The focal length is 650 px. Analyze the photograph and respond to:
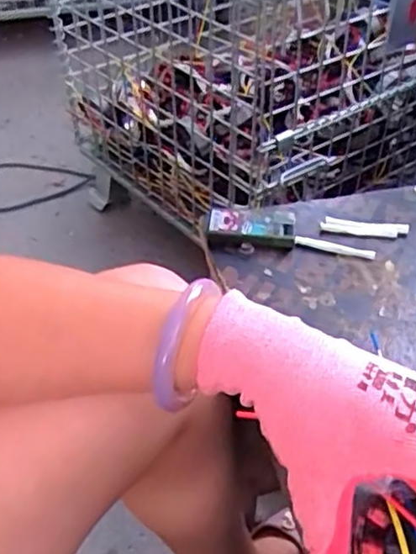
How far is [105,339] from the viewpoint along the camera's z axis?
32.3 cm

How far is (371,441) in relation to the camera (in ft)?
0.911

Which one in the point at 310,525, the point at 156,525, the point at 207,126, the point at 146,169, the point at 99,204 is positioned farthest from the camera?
the point at 99,204

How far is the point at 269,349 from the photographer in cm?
29.5

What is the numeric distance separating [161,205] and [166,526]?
34.47 inches

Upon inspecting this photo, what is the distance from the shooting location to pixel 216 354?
0.986 ft

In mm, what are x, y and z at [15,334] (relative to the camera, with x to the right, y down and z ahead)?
(-96, 29, 331)

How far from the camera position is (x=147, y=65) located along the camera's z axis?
1242 mm

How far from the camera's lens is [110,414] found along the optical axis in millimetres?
363

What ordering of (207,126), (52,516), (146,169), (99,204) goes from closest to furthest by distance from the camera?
(52,516) → (207,126) → (146,169) → (99,204)

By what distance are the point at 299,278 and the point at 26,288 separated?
0.210 metres

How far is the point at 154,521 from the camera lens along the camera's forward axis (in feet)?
1.647

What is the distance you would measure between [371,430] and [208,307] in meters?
0.099

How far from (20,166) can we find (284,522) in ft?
3.978

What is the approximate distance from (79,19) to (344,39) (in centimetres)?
51.9

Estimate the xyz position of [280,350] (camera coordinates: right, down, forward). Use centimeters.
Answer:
(3.3, 3.3, 29.4)

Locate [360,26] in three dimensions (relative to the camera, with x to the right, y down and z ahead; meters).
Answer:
(0.293, -0.481, 1.257)

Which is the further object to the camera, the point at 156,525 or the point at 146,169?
the point at 146,169

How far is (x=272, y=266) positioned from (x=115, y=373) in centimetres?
19.6

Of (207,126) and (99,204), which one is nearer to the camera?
(207,126)

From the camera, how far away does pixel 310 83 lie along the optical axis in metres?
1.234

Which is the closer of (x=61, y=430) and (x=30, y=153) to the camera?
(x=61, y=430)

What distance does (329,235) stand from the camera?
0.513 meters
